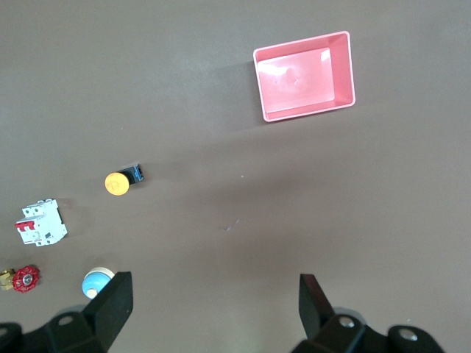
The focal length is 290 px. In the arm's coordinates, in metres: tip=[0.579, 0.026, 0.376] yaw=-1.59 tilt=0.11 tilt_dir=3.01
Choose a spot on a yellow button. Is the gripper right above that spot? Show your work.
Yellow button: at (116, 183)
Going straight down, the gripper lands at: (231, 163)
Offset right in the image ≈ -0.188 m
Offset up in the image ≈ -0.017 m
Image right, in the arm's axes = (cos(yaw), sin(yaw)) = (cos(-1.59), sin(-1.59)) = (-0.019, -1.000)
Image up, in the arm's axes = (-sin(yaw), cos(yaw)) = (1.000, -0.019)
Move = offset right · image right + offset up · image up = -0.188 · (-0.019, -1.000) + (-0.017) · (1.000, -0.019) = (-0.013, 0.188) m
Target = tip + move = (0.579, 0.026) + (-0.013, 0.188) = (0.566, 0.214) m
Length of the move = √((-0.013)² + 0.188²) = 0.188 m
Lined up (within 0.02 m)? 0.188 ≥ 0.02, so no
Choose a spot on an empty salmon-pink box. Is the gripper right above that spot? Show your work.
Empty salmon-pink box: at (303, 76)
Going straight down, the gripper lands at: (231, 163)
Offset right in the image ≈ 0.128 m
Offset up in the image ≈ 0.154 m
Image right, in the arm's axes = (cos(yaw), sin(yaw)) = (cos(-1.59), sin(-1.59)) = (-0.019, -1.000)
Image up, in the arm's axes = (-sin(yaw), cos(yaw)) = (1.000, -0.019)
Move = offset right · image right + offset up · image up = 0.128 · (-0.019, -1.000) + 0.154 · (1.000, -0.019) = (0.152, -0.131) m
Target = tip + move = (0.579, 0.026) + (0.152, -0.131) = (0.731, -0.105) m
Length of the move = √(0.152² + (-0.131)²) = 0.201 m
Lined up (within 0.02 m)? 0.201 ≥ 0.02, so no
